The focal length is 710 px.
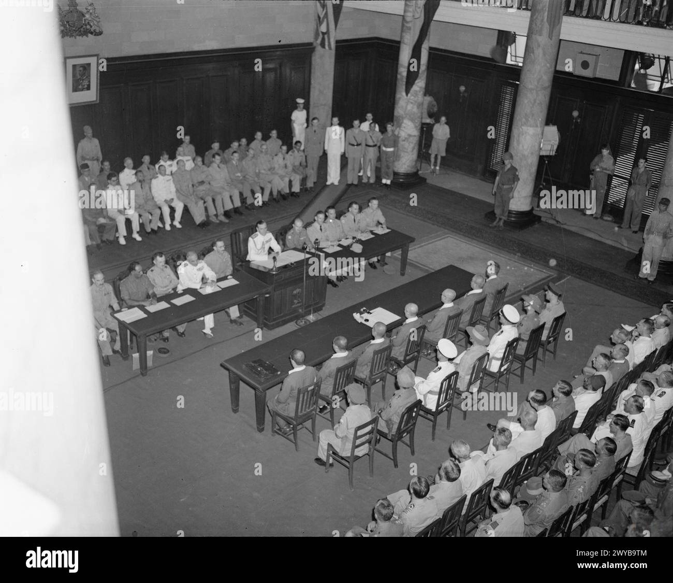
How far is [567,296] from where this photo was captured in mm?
12211

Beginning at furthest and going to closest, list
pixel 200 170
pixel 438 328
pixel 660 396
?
pixel 200 170
pixel 438 328
pixel 660 396

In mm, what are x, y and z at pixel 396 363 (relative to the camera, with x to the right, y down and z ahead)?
(795, 949, 9422)

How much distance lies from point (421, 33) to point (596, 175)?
4.73 meters

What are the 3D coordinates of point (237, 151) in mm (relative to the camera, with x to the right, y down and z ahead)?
(-2021, -2875, 14641)

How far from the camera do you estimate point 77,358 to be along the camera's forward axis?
123cm

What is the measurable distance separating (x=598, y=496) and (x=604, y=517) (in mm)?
944

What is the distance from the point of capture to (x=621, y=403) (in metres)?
8.06

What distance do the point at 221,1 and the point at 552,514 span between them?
1256 centimetres

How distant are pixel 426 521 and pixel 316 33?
40.7ft

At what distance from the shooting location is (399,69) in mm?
15570

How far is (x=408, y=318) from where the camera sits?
9273 millimetres

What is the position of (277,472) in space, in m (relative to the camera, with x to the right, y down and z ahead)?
(-0.65, 1.97, 7.80)

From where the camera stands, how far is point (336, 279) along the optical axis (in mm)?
12000

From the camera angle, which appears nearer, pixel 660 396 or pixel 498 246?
pixel 660 396

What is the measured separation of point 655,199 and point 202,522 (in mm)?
11519

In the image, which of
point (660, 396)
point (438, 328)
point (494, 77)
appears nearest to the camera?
point (660, 396)

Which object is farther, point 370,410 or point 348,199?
point 348,199

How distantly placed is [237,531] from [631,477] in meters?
4.28

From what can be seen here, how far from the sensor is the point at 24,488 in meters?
1.19

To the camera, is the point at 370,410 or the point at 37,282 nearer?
the point at 37,282

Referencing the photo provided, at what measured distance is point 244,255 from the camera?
11.5m

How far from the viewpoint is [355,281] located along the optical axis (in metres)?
12.2
